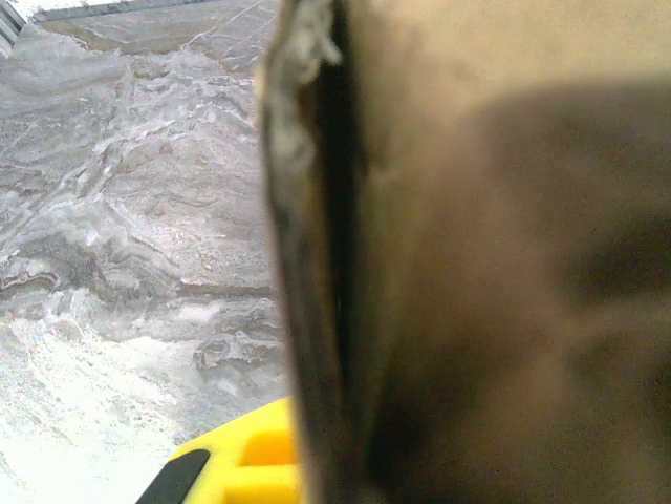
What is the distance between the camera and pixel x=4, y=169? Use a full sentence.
Pixel x=4, y=169 appears at a camera distance of 41.9 centimetres.

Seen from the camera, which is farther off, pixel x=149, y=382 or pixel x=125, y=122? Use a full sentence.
When pixel x=149, y=382 and pixel x=125, y=122 are compared by camera distance, the farther is pixel x=125, y=122.

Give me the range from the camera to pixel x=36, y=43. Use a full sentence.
The z-distance from the camera to pixel x=36, y=43 is 50.3 centimetres.

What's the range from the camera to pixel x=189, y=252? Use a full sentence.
Pixel x=189, y=252 sits 35.3 centimetres from the camera.

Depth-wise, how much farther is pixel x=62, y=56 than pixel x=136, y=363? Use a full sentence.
In this image, pixel x=62, y=56 is behind pixel x=136, y=363 by roughly 17.0 centimetres.

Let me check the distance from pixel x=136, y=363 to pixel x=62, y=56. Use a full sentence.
The direct distance between pixel x=136, y=363 and pixel x=62, y=56 works out to 40.3 centimetres.

